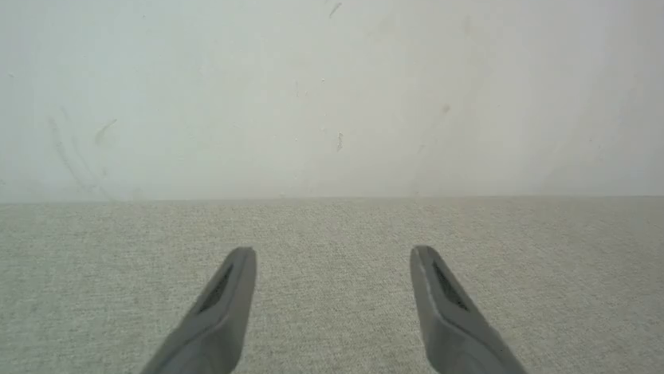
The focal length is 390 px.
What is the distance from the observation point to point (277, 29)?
0.362m

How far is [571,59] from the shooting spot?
48.8 cm

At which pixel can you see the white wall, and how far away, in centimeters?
[318,43], 38.0 centimeters

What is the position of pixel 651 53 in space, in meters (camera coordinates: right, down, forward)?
(0.448, -0.189, 0.529)

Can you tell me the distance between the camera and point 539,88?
0.494m

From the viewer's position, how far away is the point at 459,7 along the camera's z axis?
406 mm

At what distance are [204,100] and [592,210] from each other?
387 mm

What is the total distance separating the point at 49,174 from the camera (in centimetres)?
36.1

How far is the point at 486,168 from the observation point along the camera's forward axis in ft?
1.760

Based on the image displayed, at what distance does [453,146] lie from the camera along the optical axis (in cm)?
49.8

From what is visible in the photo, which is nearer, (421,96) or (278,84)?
(278,84)

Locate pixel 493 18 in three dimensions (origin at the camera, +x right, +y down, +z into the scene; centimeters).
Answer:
(17.5, -18.3, 42.5)

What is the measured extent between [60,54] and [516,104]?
0.484 m

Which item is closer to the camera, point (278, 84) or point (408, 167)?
point (278, 84)

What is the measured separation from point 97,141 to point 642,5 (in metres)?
0.645

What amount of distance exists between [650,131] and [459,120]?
392 mm

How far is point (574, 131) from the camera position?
0.557 m

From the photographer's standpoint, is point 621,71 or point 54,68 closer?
point 54,68
